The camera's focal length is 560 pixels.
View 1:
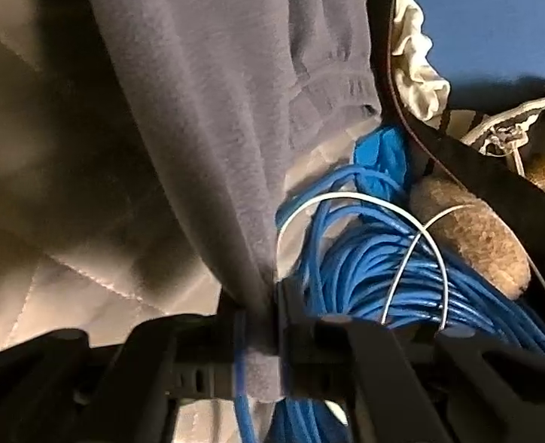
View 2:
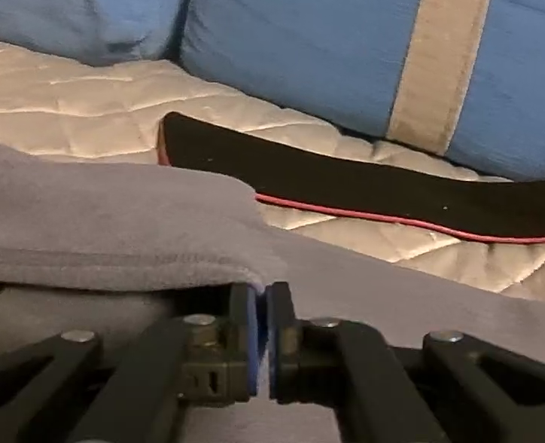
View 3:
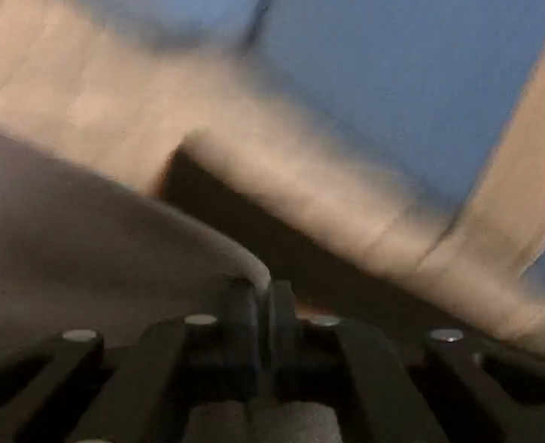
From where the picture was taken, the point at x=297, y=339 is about 10 cm away.
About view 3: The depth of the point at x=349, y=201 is 27 cm.
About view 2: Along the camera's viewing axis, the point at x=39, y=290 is 17 cm out.
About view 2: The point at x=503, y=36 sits 31 cm from the camera.
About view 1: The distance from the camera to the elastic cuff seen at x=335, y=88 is 34 cm.
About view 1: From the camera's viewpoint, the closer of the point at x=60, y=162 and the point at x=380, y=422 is the point at x=380, y=422.
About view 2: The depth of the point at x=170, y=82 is 38 cm.
